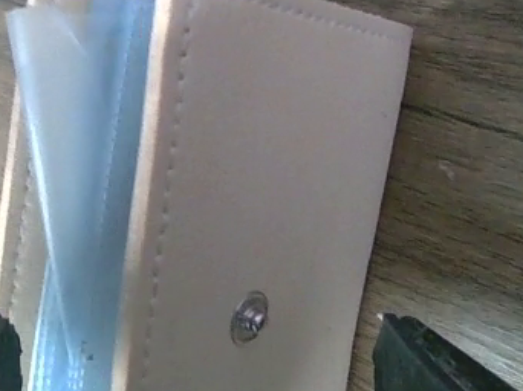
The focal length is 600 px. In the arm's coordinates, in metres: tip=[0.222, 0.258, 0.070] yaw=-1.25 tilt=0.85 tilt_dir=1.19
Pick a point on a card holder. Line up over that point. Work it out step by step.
Card holder: at (199, 147)
Where the gripper would land: (197, 351)
Gap right in the picture ≈ 0.008 m
Gap up in the picture ≈ 0.032 m
Picture right, in the arm's axes = (cos(yaw), sin(yaw)) = (cos(-1.25), sin(-1.25)) = (0.315, -0.949)
Picture up, in the arm's axes = (-sin(yaw), cos(yaw)) = (0.949, 0.315)
Move = gap right * picture right + gap up * picture up = 0.008 * (0.315, -0.949) + 0.032 * (0.949, 0.315) = (0.033, 0.002) m
Goal = tip + move = (0.222, 0.258) + (0.033, 0.002) = (0.255, 0.260) m
Distance to move = sqrt(0.033^2 + 0.002^2) = 0.033 m
Lined up to begin with (within 0.02 m)? 0.033 >= 0.02, so no
